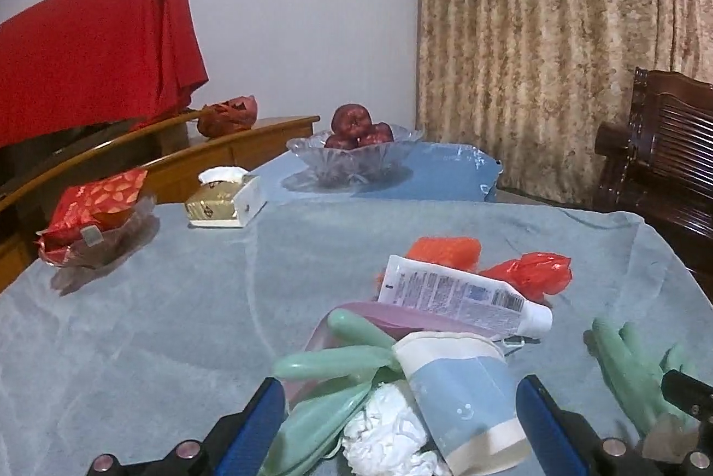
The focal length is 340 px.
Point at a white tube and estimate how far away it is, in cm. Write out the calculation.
Location: (489, 303)
Opposite edges: (461, 321), (475, 274)
Apparent span = sqrt((475 - 461)**2 + (321 - 274)**2) = 49 px
Actual span ~ 3.7 cm
Distance = focal length * actual span / apparent span = 340 * 3.7 / 49 = 25.7 cm
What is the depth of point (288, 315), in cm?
28.7
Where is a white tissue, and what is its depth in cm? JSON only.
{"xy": [383, 437], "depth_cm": 15.2}
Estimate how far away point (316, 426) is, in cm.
15.4
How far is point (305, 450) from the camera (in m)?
0.146
